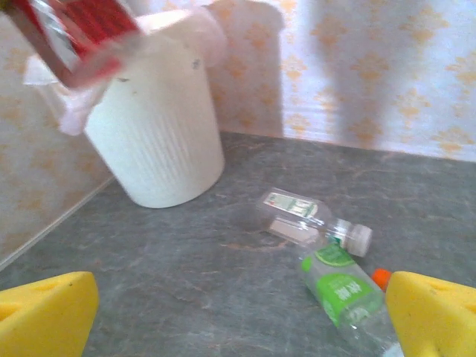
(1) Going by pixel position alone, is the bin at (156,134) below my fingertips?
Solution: no
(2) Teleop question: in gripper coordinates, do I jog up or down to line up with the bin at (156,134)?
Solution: down
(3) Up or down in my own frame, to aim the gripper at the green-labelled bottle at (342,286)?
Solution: down
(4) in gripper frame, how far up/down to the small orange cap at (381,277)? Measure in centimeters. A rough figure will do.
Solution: down 18 centimeters
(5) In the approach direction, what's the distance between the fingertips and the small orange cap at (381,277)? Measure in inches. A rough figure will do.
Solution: about 7 inches
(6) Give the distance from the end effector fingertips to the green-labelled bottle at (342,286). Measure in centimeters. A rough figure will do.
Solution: about 26 centimeters
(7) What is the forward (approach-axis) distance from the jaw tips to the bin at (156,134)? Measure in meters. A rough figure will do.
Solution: about 0.37 meters
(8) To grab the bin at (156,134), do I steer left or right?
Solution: left
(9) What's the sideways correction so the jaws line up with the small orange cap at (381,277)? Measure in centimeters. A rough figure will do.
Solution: right 16 centimeters
